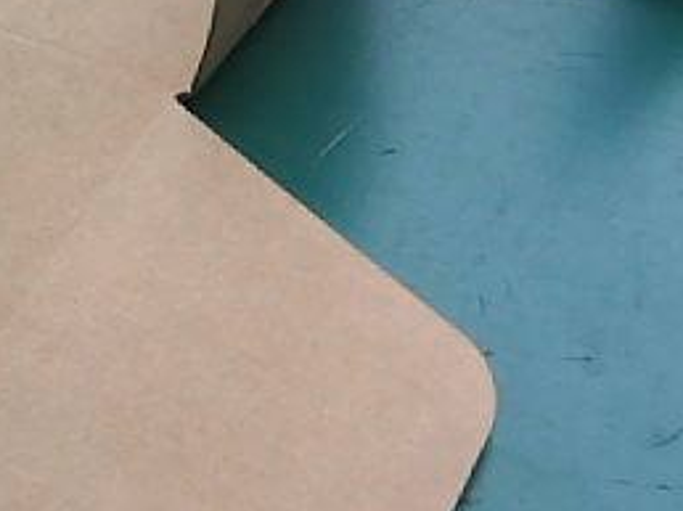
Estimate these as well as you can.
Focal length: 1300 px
Range to point (594, 287)? Answer in centimetres. Format: JSON
=> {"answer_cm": 28.3}
What depth would a depth sensor at the camera report for point (464, 496)? Answer in centimetres. Format: JSON
=> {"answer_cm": 25.5}
Is point (544, 30) farther from the camera than point (170, 334), or is it the other way around? Format: JSON
=> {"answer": "point (544, 30)"}
How far does the camera sit from point (168, 340)? Answer in centimetres. Format: JSON
=> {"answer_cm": 27.4}
